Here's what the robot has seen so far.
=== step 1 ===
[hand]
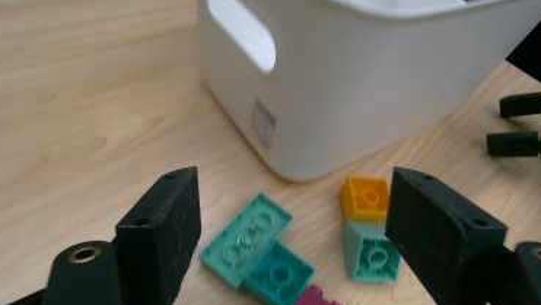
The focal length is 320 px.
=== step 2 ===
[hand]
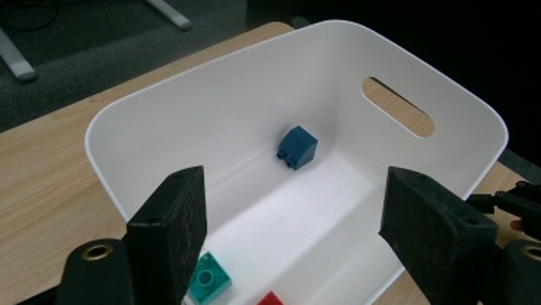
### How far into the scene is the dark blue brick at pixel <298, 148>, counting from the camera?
roughly 13.8 in

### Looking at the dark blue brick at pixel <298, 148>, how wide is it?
roughly 1.6 in

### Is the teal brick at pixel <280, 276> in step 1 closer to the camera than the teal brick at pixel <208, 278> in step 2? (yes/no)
yes

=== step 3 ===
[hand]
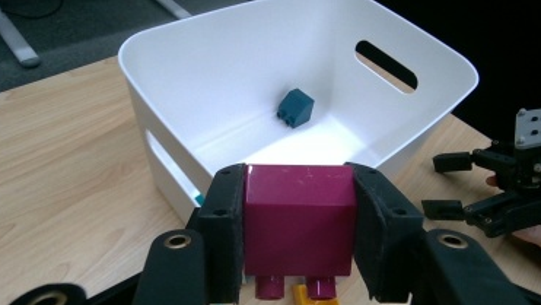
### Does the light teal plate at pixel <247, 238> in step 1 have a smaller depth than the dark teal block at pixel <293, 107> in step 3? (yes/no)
yes

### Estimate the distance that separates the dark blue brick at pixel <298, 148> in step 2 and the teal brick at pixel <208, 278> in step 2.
roughly 6.5 in

